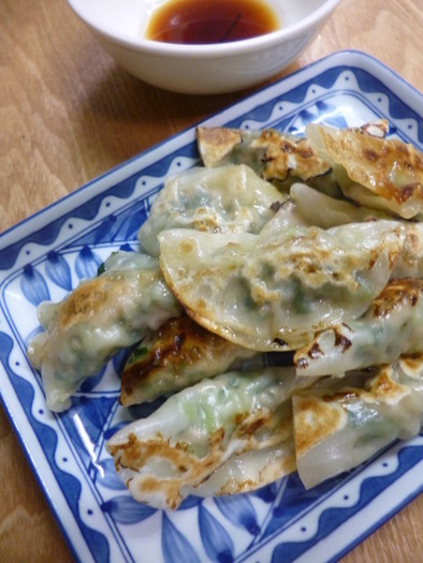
How much is the distance from the pan-fried dumpling @ (279, 278) to the spot at pixel (409, 276)? Use mm. Roughly 54 millimeters
How far away from the viewer does the pan-fried dumpling @ (279, 278) sit? Use mm. Roughly 332 millimeters
So how far away from us is the spot at pixel (390, 194) in this picture? Use mm. Roughly 349 millimeters
Please compute the straight-line distance between the spot at pixel (390, 194) and the spot at pixel (54, 372). Use mm. Roughly 147 millimeters
Where along the depth axis is the spot at pixel (301, 146), counting from the camera? Use mm. Roughly 385 millimeters
How far is the spot at pixel (54, 372) from me, looking through this camera? Use mm. Roughly 344 millimeters
How far from the camera would you say the spot at pixel (409, 276) is? Use mm. Roughly 348 millimeters
